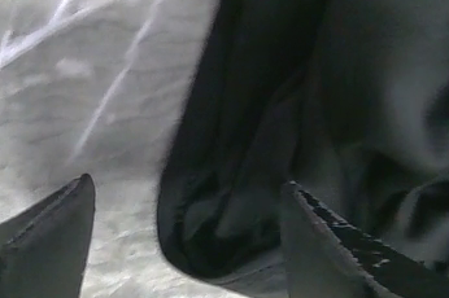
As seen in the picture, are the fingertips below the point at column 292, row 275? no
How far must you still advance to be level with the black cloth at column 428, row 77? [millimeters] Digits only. 15
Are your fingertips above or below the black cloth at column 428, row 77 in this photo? below
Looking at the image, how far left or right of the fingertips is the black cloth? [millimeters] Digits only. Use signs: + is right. +64
